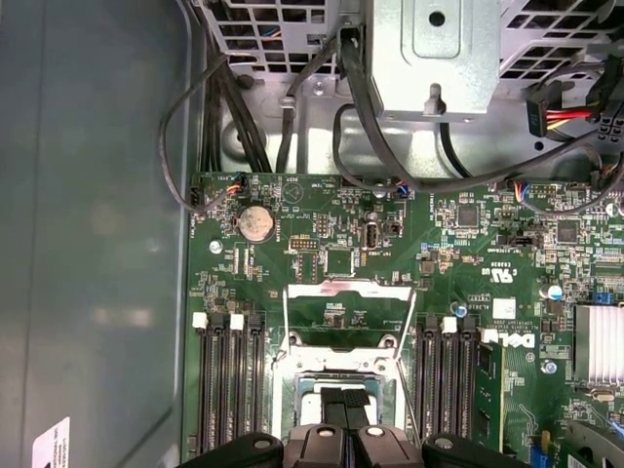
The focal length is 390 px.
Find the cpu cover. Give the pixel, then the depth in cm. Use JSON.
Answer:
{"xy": [346, 288], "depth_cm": 22.3}

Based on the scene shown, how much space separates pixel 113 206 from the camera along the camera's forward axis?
0.15 m

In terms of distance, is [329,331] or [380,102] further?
[329,331]

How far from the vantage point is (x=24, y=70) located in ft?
0.34

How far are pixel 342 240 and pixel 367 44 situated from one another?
4.19 inches

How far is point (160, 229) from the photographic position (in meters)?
0.20

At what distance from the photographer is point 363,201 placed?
0.23 m

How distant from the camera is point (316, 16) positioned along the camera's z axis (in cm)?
17.5

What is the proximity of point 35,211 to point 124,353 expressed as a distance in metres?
0.08

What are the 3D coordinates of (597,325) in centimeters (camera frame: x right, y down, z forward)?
(15.6, 4.7, 20.8)

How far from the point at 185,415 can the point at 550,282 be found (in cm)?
22.5

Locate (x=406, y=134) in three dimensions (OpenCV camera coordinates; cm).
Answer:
(5.8, -6.5, 23.9)

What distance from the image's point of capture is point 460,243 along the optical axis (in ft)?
0.73

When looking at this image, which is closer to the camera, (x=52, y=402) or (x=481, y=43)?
(x=52, y=402)

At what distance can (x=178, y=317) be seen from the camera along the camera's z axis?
219mm

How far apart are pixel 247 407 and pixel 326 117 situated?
0.18 metres

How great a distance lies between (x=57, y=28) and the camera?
115 millimetres

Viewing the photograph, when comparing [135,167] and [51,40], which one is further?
[135,167]
